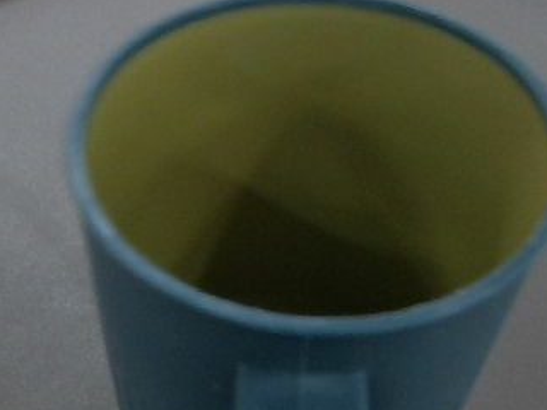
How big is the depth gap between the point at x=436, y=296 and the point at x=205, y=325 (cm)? 7.2 cm
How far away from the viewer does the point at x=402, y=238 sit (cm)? 19.0 cm
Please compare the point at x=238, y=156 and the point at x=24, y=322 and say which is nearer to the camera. The point at x=238, y=156
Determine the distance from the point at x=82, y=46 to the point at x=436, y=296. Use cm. 18.1 cm
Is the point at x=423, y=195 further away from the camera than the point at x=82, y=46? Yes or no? No
